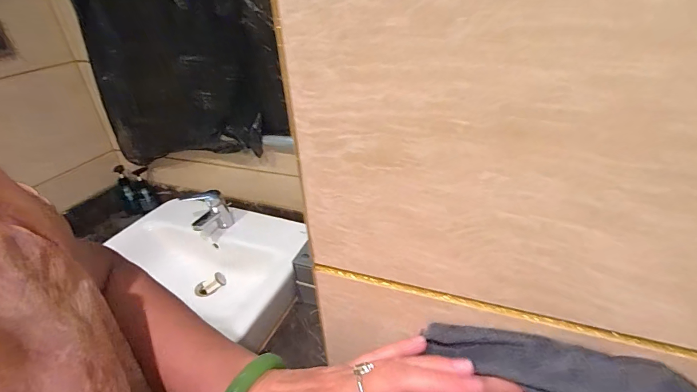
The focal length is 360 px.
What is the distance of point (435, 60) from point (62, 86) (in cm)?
124.0

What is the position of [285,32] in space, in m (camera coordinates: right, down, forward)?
(-0.032, -0.085, 0.186)

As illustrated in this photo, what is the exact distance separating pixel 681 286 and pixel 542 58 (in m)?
0.142

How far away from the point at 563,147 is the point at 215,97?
904 millimetres

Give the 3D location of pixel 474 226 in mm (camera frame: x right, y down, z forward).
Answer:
(74, 18, 210)

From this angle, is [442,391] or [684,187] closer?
[684,187]

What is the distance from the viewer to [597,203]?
0.178 metres

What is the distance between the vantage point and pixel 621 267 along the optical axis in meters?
0.191

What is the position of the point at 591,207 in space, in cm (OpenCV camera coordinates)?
(12.2, 0.6, 18.0)

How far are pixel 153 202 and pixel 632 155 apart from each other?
4.204 ft

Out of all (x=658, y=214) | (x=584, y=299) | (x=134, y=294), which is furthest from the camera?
(x=134, y=294)

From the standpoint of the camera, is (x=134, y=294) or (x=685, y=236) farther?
(x=134, y=294)

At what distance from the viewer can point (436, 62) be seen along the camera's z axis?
0.168m

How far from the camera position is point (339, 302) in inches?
11.51

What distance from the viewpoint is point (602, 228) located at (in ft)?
0.603

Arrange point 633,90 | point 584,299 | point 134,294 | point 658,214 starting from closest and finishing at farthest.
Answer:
point 633,90 → point 658,214 → point 584,299 → point 134,294

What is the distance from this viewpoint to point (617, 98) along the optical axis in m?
0.151

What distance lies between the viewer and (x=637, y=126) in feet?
0.505

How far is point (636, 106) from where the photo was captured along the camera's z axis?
0.493 ft

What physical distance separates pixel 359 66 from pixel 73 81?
1.203 m

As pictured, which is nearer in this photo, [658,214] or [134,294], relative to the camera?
[658,214]

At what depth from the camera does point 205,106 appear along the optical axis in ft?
3.079

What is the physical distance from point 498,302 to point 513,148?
0.109m
